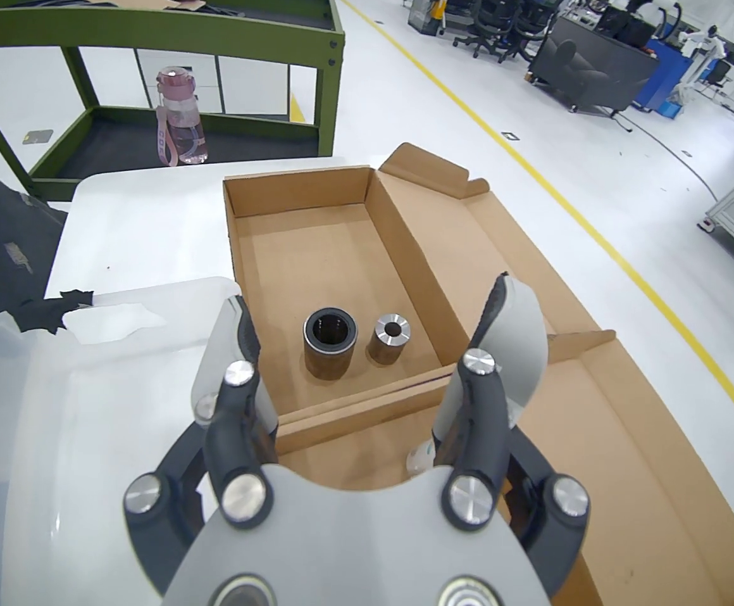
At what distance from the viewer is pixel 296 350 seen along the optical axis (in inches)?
13.64

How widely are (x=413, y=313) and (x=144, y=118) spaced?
0.97 metres

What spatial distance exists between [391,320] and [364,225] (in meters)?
0.20

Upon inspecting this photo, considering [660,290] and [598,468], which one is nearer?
[598,468]

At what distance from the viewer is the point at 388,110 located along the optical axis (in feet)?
6.39

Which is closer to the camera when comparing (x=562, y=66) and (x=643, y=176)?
(x=643, y=176)

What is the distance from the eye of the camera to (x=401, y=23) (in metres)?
3.32

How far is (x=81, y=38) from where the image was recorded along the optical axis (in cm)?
39.9

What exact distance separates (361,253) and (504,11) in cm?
388.8

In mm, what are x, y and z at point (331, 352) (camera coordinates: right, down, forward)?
(-34, 44, 276)

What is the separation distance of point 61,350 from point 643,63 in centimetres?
418.8

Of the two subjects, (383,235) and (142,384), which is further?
(383,235)

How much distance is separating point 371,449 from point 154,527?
26.1cm

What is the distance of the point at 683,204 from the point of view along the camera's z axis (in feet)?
6.81

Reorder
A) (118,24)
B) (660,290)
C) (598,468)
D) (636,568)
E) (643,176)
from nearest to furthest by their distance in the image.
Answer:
(636,568) < (598,468) < (118,24) < (660,290) < (643,176)

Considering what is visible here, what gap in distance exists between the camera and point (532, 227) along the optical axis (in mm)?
1495

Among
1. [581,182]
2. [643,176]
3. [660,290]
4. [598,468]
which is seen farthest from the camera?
[643,176]

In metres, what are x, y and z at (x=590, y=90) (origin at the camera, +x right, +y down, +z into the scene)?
(2.005, -1.911, 2.452)

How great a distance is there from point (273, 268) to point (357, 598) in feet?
1.27

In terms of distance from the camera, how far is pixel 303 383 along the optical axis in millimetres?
328

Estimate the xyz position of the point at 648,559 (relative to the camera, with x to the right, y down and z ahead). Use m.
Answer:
(0.254, 0.233, 0.245)

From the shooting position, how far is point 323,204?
18.44 inches

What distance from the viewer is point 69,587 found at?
0.22m
